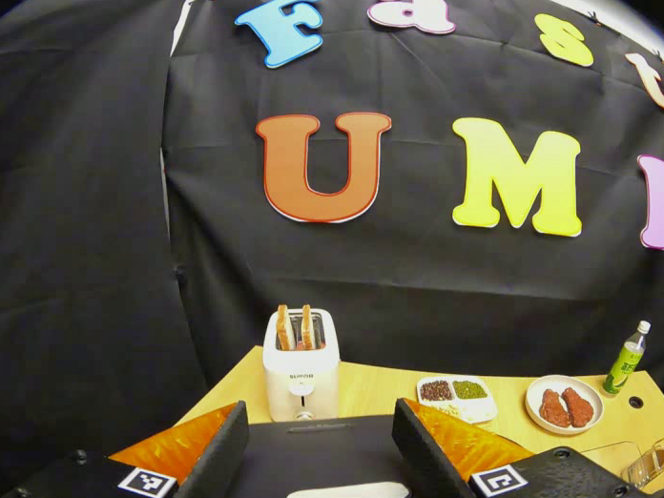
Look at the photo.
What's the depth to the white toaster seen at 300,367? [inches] The white toaster seen at 300,367 sits about 16.0 in away.
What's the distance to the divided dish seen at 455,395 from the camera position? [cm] That's 49.5 cm.
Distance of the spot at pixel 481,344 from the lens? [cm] Around 67.2 cm.
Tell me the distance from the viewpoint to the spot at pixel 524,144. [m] 0.569 m.
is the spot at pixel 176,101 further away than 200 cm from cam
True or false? false
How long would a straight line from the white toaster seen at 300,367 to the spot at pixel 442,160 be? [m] 0.557 m
